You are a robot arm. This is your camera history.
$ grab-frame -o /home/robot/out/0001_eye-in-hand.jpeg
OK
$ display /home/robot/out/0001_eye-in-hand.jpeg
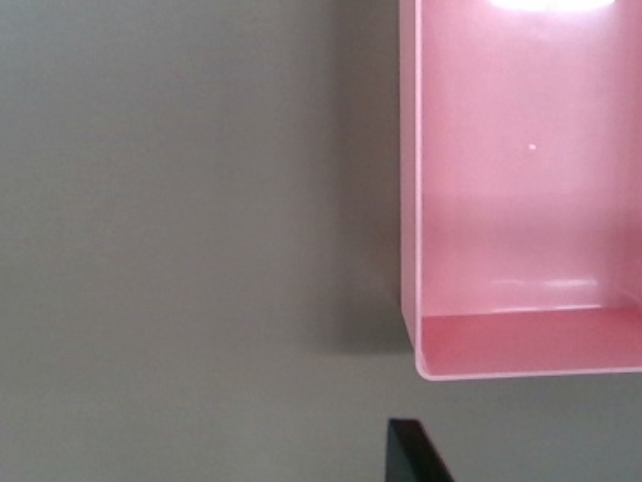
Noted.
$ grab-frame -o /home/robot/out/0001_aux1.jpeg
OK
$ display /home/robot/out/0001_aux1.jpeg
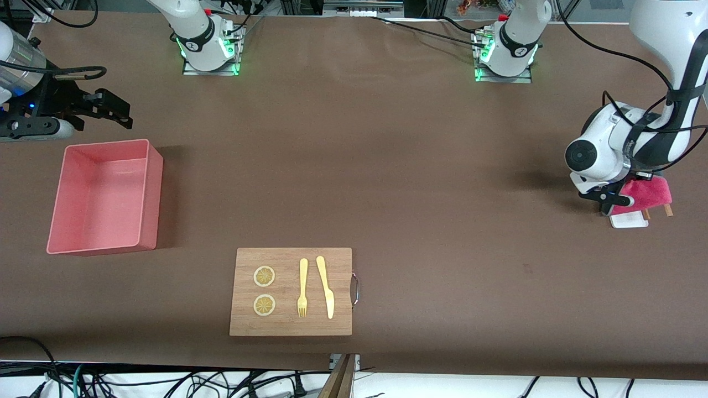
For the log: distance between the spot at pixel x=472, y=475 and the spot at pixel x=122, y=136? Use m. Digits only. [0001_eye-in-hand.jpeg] 0.459
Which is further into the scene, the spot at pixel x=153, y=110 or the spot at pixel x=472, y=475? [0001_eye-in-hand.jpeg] spot at pixel x=472, y=475
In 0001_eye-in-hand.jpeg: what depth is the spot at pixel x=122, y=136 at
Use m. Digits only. 0.556
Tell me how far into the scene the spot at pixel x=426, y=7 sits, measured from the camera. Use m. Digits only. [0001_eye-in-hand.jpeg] 0.547
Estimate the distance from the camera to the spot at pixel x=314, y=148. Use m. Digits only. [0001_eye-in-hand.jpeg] 0.572
